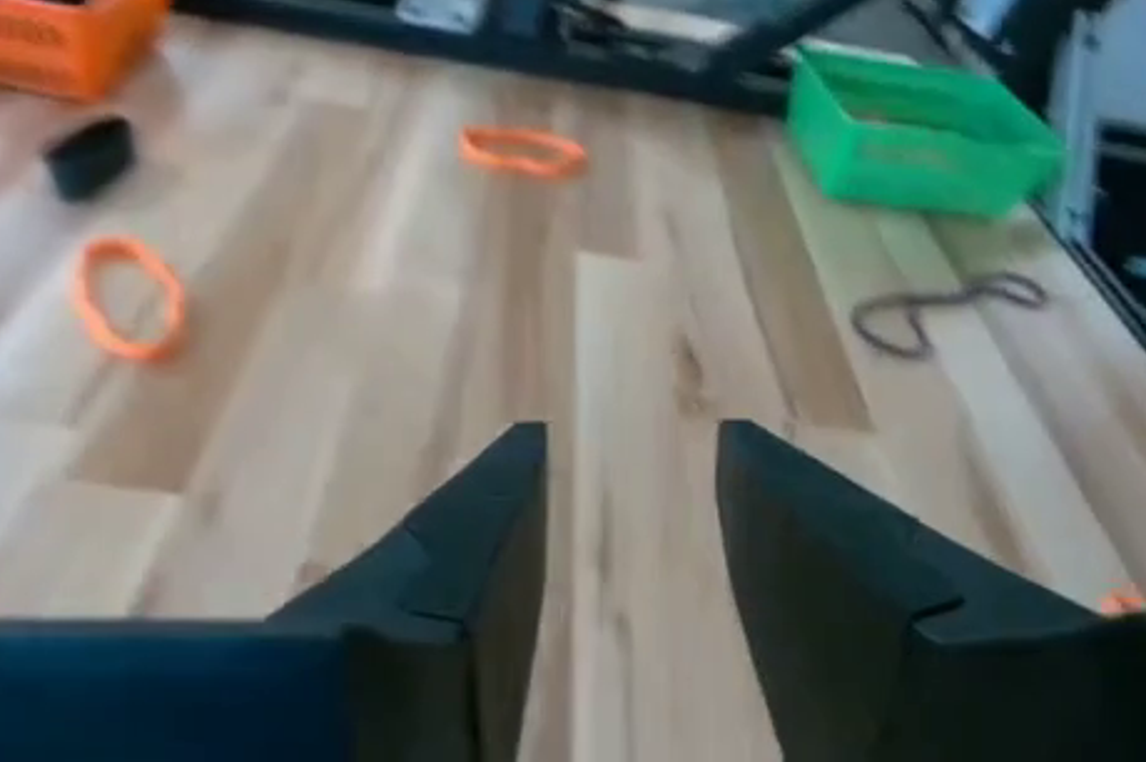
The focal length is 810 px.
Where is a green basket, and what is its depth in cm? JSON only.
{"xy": [920, 138], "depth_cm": 47.0}
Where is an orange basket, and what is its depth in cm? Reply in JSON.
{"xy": [73, 43], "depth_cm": 40.7}
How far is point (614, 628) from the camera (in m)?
0.257
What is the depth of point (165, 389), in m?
0.298
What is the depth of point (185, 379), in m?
0.303
